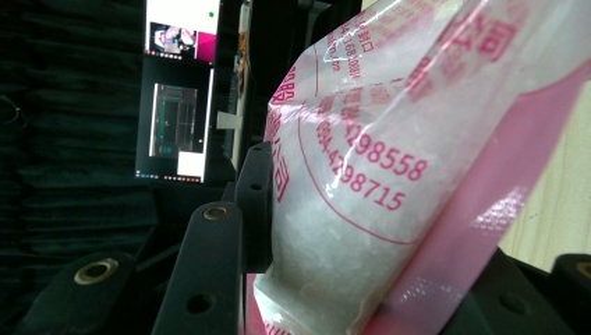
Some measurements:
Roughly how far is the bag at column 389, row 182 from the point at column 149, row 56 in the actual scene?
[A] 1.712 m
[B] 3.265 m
[A]

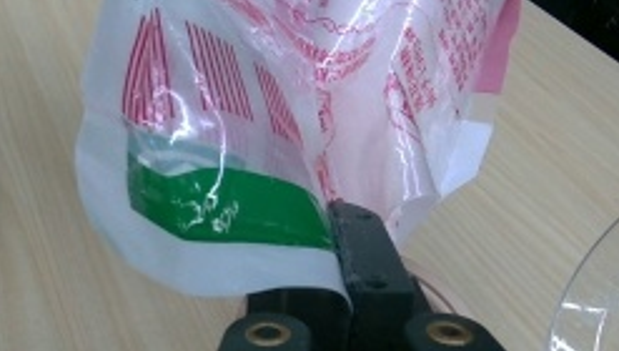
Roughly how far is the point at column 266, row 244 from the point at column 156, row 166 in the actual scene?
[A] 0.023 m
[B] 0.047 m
[A]

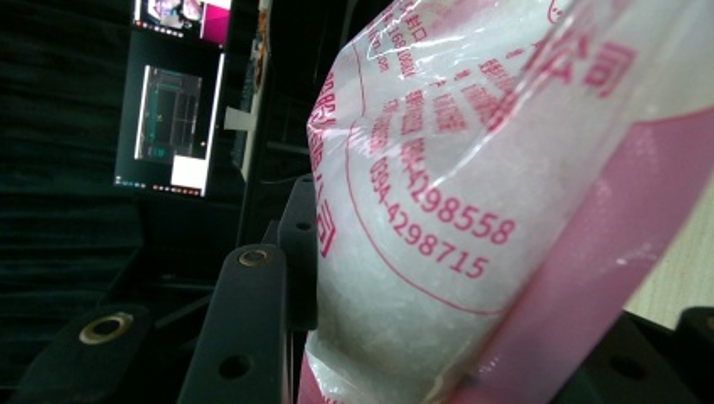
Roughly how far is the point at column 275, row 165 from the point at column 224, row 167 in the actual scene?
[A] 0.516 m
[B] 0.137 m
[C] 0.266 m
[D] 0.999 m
[C]

